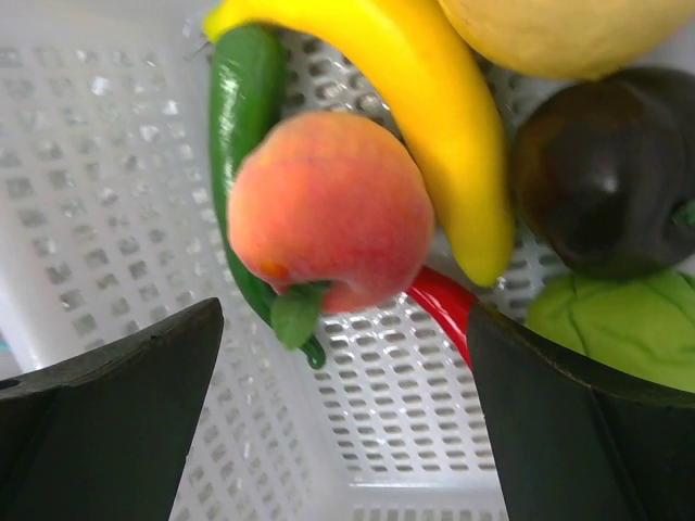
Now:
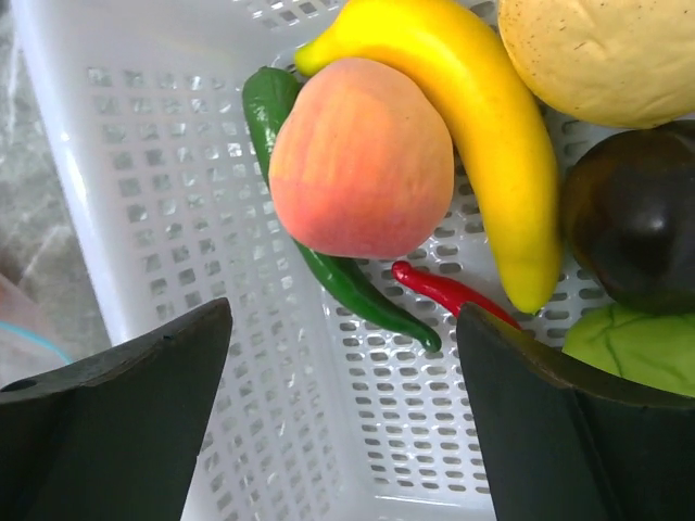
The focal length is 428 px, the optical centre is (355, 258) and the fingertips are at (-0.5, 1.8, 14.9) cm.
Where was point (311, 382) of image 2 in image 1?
[268, 377]
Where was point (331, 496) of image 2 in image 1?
[303, 491]
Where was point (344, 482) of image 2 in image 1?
[316, 474]
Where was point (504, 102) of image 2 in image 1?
[437, 57]
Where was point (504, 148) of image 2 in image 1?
[442, 109]
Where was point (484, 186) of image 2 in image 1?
[426, 152]
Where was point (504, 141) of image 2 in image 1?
[442, 101]
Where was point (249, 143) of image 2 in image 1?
[169, 125]
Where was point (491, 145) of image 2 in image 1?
[427, 107]
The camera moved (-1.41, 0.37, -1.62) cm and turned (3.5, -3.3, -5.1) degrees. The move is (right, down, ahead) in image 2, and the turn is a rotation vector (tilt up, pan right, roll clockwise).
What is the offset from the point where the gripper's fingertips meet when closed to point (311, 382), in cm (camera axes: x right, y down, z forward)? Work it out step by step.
Match in image 1: (268, 377)
Lens distortion: small
Without the rotation = (268, 377) rotated by (-3.5, 3.3, 5.1) degrees = (281, 397)
Parallax in x = 281 − 311 = -30 px
Pixels from centre = 281 − 355 = -74 px
Depth = (focal length × move right − pixels from centre × move ahead) ÷ parallax = (428 × (-1.41) − (-74) × (-1.62)) ÷ (-30) = (-603.48 − 119.88) ÷ (-30) = -723.36 ÷ (-30) = 24.1 cm
Right of the camera = (x − centre x) × depth ÷ focal length = (311 − 355) × 24.1 ÷ 428 = -2.5 cm
Down from the camera = (y − centre y) × depth ÷ focal length = (382 − 258) × 24.1 ÷ 428 = 7.0 cm
Offset = (right, down, depth) − fingertips = (-2.5, 7.0, 24.1) − (-0.5, 1.8, 14.9) = (-2.0, 5.2, 9.2) cm
Would closing now pinch that exact spot? no
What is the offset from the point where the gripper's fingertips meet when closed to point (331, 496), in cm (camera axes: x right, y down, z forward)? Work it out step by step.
Match in image 1: (303, 491)
Lens distortion: small
Without the rotation = (303, 491) rotated by (-3.5, 3.3, 5.1) degrees = (304, 520)
Parallax in x = 304 − 331 = -27 px
Pixels from centre = 304 − 355 = -51 px
Depth = (focal length × move right − pixels from centre × move ahead) ÷ parallax = (428 × (-1.41) − (-51) × (-1.62)) ÷ (-27) = (-603.48 − 82.62) ÷ (-27) = -686.1 ÷ (-27) = 25.4 cm
Right of the camera ≈ -1.4 cm
Down from the camera ≈ 14.3 cm
Offset = (right, down, depth) − fingertips = (-1.4, 14.3, 25.4) − (-0.5, 1.8, 14.9) = (-0.9, 12.5, 10.5) cm
Would closing now pinch that exact spot? no
